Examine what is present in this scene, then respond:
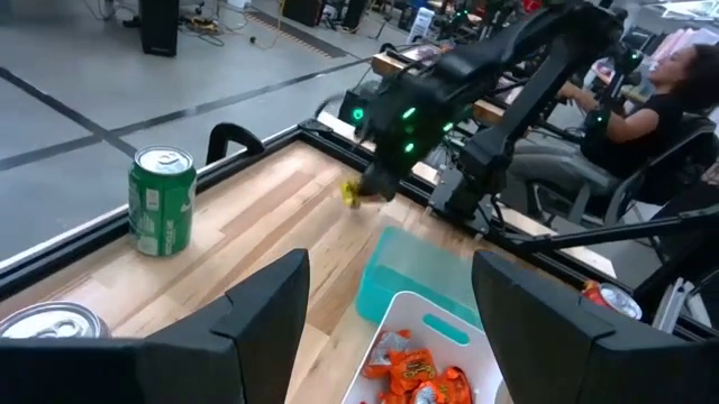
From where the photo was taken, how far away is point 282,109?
9.727ft

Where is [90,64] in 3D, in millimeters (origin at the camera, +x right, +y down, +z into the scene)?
(-1899, -986, 2520)

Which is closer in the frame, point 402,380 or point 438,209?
point 402,380

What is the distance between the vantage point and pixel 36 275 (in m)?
0.357

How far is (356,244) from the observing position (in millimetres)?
573

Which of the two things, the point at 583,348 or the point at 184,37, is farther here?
the point at 184,37

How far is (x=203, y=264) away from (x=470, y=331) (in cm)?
32.3

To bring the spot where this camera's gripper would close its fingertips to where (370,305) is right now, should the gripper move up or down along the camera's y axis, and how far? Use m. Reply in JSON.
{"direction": "down", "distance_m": 0.105}

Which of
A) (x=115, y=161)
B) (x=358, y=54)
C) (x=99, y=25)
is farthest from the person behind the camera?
(x=358, y=54)

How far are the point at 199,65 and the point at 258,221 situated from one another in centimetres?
310.4

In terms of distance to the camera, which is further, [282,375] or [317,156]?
[317,156]

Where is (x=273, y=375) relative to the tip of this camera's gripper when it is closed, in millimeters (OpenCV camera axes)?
(-28, 16, -34)

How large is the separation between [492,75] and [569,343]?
48.8cm

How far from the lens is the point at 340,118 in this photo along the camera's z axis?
238.7 cm

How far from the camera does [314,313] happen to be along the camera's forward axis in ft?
1.450

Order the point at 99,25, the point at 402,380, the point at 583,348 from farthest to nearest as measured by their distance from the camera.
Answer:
the point at 99,25
the point at 402,380
the point at 583,348

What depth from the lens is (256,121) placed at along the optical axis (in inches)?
104.86

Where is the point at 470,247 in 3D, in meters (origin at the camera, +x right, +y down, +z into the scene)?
(0.199, 0.078, 0.668)

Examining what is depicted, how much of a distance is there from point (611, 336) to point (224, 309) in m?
0.068

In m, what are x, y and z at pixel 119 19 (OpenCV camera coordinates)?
(-2.226, -1.708, 3.311)

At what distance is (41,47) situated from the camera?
245.5cm

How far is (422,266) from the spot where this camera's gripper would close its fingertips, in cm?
44.5

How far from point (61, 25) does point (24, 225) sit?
92.80 inches

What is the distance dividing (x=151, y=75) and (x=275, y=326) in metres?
3.198

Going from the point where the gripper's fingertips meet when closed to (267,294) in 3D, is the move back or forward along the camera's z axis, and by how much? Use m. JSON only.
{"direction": "back", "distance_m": 0.036}

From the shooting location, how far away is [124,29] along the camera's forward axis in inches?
124.77

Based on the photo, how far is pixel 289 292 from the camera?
83 mm
